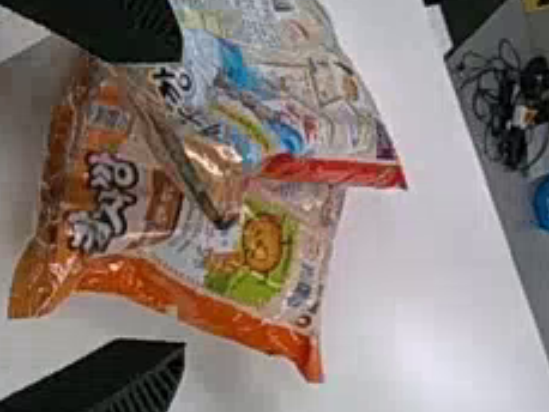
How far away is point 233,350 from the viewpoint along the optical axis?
1.339 feet

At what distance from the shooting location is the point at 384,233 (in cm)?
50.7

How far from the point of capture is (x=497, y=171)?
198.2 cm

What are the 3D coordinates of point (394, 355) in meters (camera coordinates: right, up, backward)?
(0.124, -0.156, -0.529)

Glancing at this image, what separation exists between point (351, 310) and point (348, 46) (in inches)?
9.41

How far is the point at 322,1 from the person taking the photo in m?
0.421

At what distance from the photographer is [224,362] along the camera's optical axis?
0.406 meters

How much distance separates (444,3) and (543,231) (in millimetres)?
1223

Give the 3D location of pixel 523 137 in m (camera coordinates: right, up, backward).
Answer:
(1.011, 0.280, -1.977)

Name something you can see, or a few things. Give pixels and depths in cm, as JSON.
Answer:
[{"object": "side worktop", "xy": [435, 310], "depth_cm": 56.9}]

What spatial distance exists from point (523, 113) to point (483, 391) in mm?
1595

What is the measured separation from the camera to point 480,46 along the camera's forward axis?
1.837 meters

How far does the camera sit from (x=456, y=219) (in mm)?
580

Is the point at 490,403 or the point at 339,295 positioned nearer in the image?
the point at 339,295

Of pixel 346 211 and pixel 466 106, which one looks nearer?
pixel 346 211

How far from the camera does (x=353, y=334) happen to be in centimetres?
48.7

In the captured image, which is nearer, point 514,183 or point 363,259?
point 363,259

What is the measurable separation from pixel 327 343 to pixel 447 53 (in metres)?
1.496
